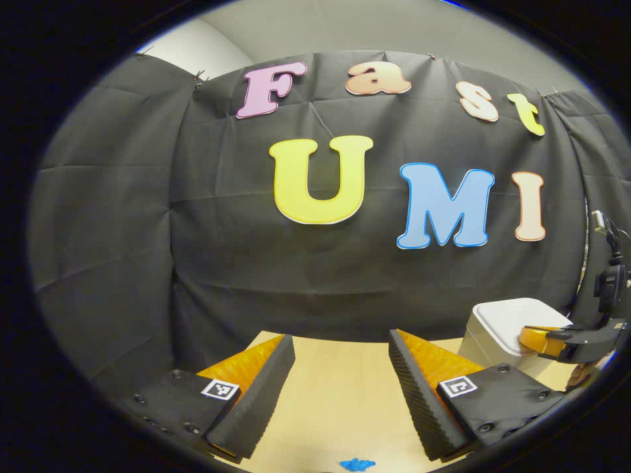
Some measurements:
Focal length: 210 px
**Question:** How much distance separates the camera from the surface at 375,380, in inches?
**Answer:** 17.8 in

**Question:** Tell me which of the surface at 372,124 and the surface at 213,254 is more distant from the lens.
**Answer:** the surface at 213,254

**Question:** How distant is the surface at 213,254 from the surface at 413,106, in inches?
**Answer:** 42.0 in

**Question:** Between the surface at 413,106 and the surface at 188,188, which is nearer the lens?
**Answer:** the surface at 413,106

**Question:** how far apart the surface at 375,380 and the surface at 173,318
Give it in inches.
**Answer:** 36.8 in

